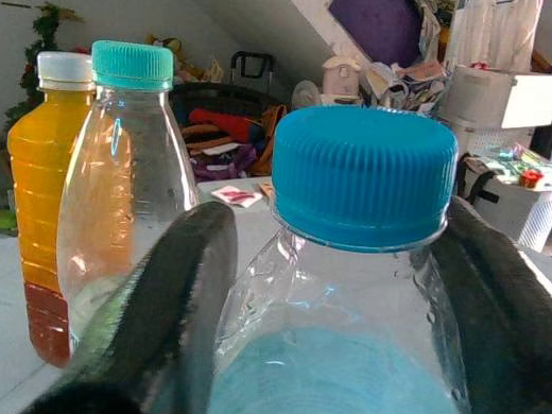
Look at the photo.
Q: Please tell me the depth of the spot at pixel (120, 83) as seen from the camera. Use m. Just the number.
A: 0.170
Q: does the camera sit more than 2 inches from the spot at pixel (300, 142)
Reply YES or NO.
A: YES
